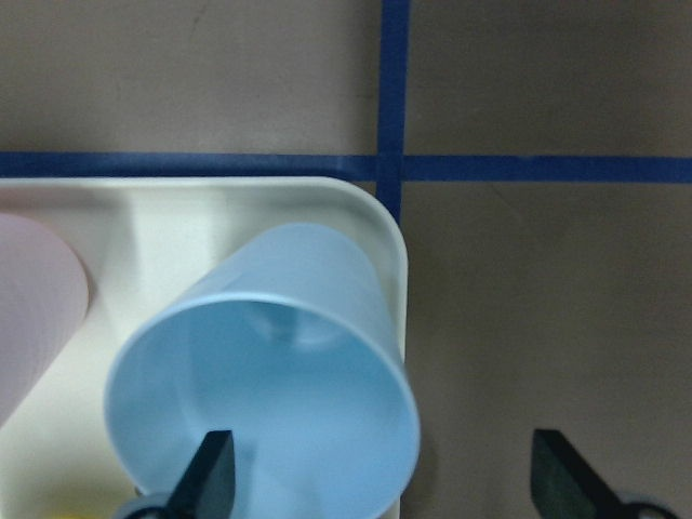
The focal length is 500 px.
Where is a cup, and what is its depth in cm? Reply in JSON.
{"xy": [275, 351], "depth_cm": 19.4}
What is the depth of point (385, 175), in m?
0.192
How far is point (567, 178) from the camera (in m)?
0.194
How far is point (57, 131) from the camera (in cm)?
18.3
